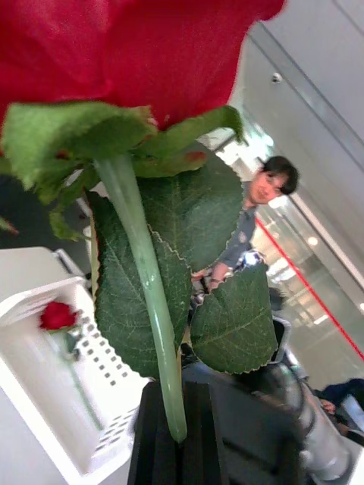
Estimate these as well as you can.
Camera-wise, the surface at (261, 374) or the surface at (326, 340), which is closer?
surface at (261, 374)
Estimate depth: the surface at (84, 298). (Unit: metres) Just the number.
0.78
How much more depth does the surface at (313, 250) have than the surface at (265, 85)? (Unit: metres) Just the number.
1.61
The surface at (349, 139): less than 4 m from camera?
Yes
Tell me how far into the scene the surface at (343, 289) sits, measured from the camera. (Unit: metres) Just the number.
5.20
